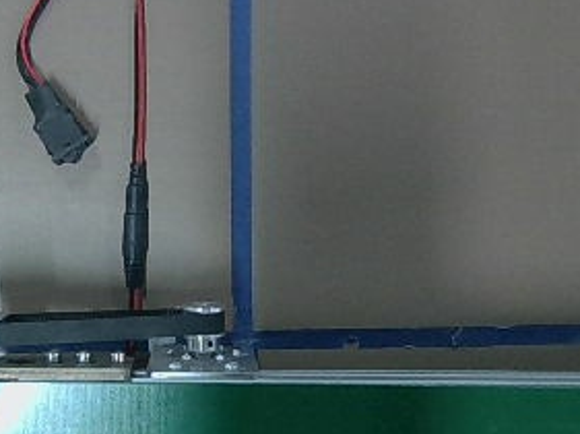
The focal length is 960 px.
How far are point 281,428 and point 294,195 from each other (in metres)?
0.121

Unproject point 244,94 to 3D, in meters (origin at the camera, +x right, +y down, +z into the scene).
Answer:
(-0.022, -0.058, 0.468)

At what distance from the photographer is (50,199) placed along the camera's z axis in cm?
46.0

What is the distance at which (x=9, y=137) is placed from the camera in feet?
1.498

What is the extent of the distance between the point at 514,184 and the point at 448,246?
0.042 meters

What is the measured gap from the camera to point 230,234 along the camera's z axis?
47.0 cm

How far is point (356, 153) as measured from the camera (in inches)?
18.69

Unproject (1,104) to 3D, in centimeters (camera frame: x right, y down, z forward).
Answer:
(-13.9, -5.5, 45.5)

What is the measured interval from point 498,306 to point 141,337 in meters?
0.180

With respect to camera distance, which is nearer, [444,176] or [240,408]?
[240,408]

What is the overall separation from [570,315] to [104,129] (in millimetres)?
245

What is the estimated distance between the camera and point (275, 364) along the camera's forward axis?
18.68 inches

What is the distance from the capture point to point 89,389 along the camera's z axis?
1.295ft

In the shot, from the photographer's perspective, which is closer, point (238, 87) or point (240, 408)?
point (240, 408)

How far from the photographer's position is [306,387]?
15.93 inches

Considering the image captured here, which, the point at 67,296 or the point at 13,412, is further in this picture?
the point at 67,296

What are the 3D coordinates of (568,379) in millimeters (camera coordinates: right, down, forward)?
(117, 69, 419)

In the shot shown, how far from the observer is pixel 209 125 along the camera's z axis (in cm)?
46.6

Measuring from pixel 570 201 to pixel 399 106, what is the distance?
95mm

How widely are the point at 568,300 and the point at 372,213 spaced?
10.6cm

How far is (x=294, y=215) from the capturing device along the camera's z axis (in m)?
0.473
